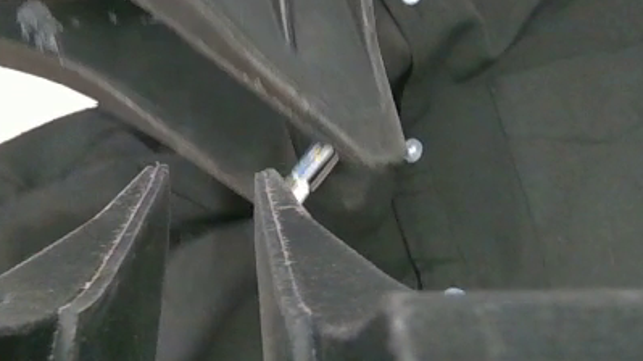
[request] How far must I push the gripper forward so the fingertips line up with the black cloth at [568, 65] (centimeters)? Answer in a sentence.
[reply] In the pointing direction, the distance still to close between the jaws and the black cloth at [568, 65] is 14.2 cm.
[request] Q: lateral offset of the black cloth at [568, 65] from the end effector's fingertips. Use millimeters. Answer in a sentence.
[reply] With respect to the gripper tips, the lateral displacement of the black cloth at [568, 65] is 177 mm right.
